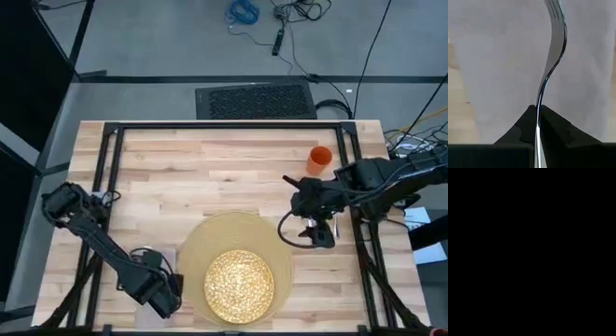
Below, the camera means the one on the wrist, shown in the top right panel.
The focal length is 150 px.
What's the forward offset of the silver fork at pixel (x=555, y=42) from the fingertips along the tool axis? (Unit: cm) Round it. 3 cm ahead.
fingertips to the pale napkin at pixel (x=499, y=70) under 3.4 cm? No.
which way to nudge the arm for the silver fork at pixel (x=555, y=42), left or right That's right.
